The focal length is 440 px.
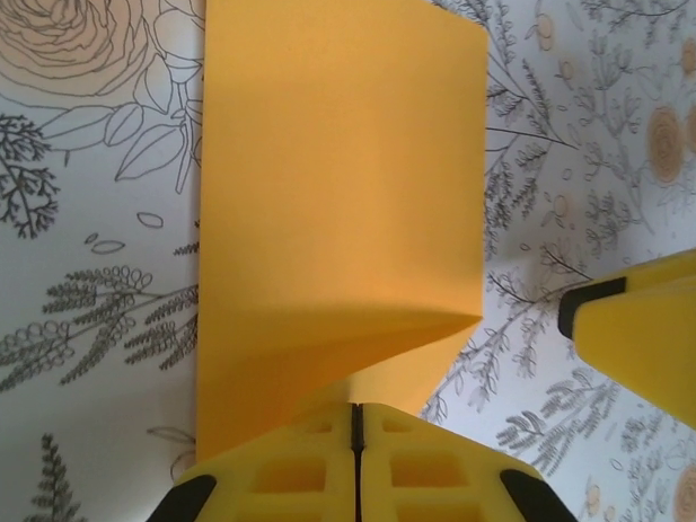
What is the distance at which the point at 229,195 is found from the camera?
0.105 meters

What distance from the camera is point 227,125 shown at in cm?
10.4

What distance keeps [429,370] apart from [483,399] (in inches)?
1.27

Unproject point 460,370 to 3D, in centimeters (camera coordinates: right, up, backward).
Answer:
(3.8, -3.7, -14.9)

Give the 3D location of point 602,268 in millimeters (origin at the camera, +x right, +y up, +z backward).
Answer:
(114, -4, -195)

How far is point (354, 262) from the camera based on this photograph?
0.124 m

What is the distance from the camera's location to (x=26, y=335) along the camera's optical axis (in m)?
0.085

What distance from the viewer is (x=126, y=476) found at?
0.095m

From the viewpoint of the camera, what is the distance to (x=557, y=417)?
0.180m

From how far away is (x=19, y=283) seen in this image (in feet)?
0.277

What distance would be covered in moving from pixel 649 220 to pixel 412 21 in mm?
164

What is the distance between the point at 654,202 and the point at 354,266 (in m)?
0.183

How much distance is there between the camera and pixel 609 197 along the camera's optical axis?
0.196 metres

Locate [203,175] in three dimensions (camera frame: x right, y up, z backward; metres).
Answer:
(-0.033, 0.020, -0.102)

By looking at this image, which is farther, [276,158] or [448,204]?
[448,204]

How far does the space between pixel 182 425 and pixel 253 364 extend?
2.1 cm

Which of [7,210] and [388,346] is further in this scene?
[388,346]

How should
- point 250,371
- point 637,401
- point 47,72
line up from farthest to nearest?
point 637,401, point 250,371, point 47,72

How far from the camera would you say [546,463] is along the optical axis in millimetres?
177

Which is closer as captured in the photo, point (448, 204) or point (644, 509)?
point (448, 204)

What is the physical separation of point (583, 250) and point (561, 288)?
0.022m

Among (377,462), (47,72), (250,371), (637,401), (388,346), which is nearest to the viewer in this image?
(377,462)

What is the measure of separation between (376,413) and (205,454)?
4.7 cm
